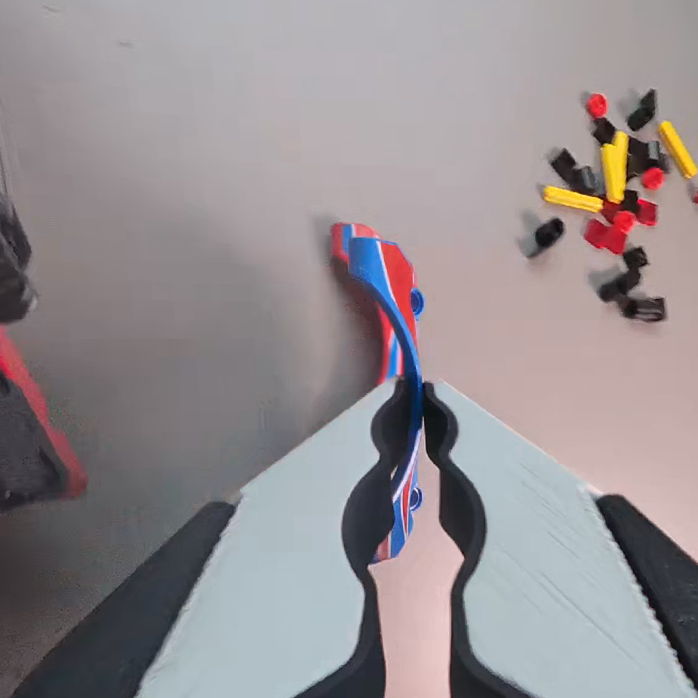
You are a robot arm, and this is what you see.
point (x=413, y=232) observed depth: 20 centimeters
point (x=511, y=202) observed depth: 21 centimeters
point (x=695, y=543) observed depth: 20 centimeters
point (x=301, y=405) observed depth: 17 centimeters
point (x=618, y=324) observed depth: 22 centimeters
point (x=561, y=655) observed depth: 6 centimeters
